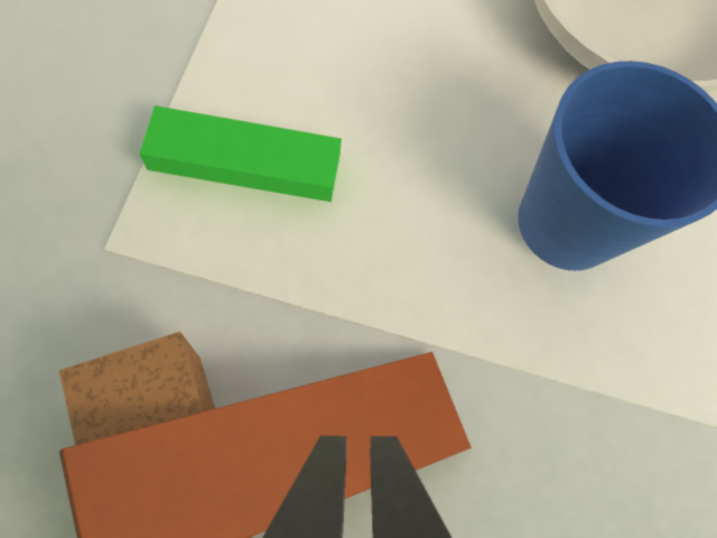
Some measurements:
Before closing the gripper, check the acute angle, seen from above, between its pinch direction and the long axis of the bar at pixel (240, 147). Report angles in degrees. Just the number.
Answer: 8
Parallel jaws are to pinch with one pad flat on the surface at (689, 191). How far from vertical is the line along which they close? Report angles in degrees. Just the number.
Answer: 82
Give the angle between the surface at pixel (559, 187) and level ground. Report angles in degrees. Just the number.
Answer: 82
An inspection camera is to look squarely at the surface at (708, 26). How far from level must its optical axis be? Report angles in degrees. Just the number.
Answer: 61
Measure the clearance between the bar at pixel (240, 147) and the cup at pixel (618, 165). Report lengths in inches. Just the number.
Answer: 4
